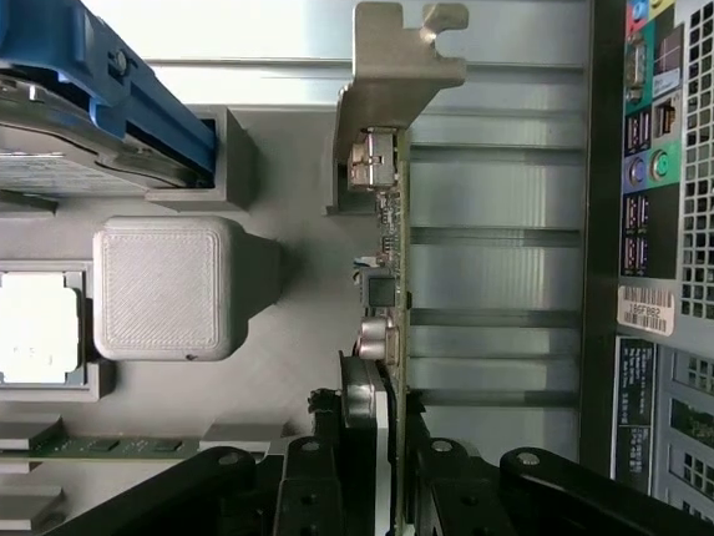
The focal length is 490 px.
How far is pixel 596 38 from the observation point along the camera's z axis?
0.730ft

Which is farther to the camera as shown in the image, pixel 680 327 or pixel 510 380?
pixel 510 380

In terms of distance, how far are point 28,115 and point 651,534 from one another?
5.43 inches

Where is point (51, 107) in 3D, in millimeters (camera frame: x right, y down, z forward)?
(-62, -33, 97)

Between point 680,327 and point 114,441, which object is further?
point 114,441

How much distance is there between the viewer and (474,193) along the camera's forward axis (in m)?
0.242

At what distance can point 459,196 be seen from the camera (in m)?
0.242

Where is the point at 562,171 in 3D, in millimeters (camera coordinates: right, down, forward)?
(100, -47, 242)

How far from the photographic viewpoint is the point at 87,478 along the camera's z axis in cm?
23.6

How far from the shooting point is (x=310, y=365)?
0.783 feet

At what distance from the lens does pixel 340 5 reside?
0.237 metres

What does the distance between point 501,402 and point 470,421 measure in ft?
0.060

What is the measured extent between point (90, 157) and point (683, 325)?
20.9 centimetres

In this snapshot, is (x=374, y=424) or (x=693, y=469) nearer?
(x=374, y=424)

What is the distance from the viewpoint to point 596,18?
0.730 feet

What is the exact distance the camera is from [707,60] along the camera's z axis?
17.5cm

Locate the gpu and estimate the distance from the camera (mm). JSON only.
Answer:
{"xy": [395, 271], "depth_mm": 141}

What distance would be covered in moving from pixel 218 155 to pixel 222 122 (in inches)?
0.51
